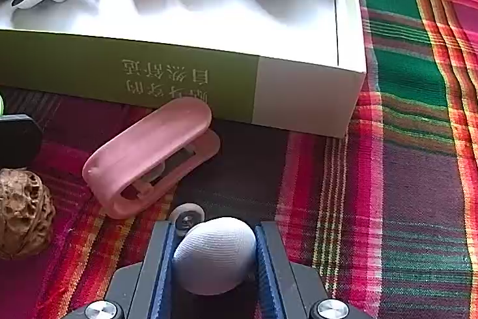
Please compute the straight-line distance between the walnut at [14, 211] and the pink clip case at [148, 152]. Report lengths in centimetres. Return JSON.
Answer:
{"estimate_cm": 4.7}
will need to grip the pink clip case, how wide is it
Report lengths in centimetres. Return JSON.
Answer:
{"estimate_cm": 2.6}
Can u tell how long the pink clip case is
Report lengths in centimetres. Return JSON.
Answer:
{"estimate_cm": 4.6}
